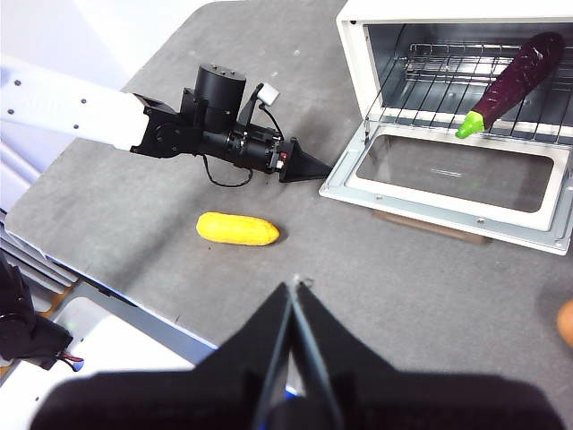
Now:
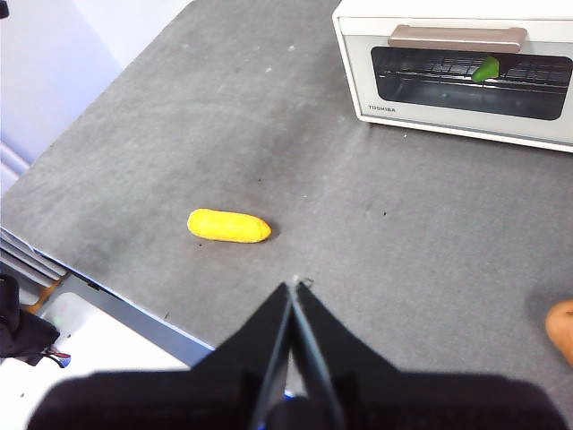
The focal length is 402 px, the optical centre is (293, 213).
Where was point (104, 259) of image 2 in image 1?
[115, 264]
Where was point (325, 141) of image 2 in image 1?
[331, 144]
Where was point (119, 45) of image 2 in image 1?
[127, 54]
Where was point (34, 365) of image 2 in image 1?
[48, 369]
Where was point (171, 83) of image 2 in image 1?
[178, 90]
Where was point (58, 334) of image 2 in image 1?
[71, 338]
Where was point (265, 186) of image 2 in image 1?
[273, 189]
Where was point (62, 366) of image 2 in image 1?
[75, 370]
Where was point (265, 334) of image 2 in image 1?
on the gripper
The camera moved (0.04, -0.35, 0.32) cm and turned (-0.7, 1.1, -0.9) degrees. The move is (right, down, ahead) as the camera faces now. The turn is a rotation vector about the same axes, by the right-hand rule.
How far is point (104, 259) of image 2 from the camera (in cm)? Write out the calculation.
In image 1: (115, 264)
Lens distortion: small
With the camera's turn undone = (115, 264) rotated by (0.7, -1.1, 0.9) degrees = (105, 257)
Shift in y = 257 - 259 = -2 px, too small to triangulate
Depth ≈ 64.7 cm
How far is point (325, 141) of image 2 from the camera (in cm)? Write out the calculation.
In image 1: (331, 144)
Lens distortion: small
With the camera's turn undone = (331, 144) rotated by (0.7, -1.1, 0.9) degrees = (324, 140)
Shift in x = 324 - 325 = -1 px, too small to triangulate
Depth ≈ 64.3 cm
